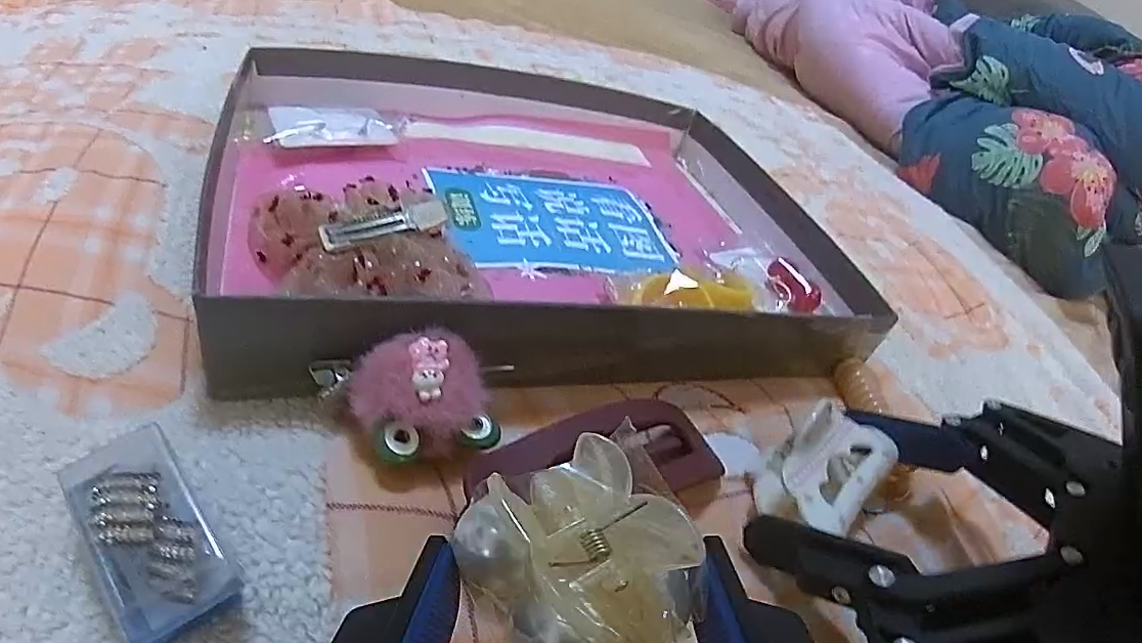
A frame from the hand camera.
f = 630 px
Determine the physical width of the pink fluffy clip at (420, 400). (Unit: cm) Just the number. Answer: 3.7
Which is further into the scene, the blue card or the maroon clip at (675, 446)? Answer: blue card
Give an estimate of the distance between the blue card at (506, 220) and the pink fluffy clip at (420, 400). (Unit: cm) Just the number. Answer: 14.7
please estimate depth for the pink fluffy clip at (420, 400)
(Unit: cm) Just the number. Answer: 16.3
